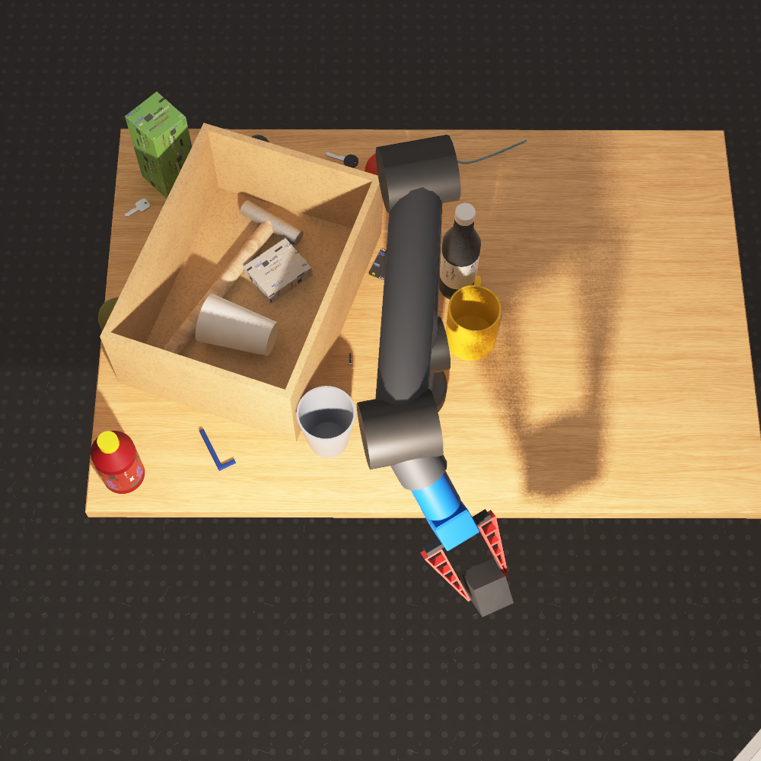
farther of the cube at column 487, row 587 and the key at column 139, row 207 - the key
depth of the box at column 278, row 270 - 222 cm
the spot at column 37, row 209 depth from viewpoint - 315 cm
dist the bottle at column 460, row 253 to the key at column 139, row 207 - 57 cm
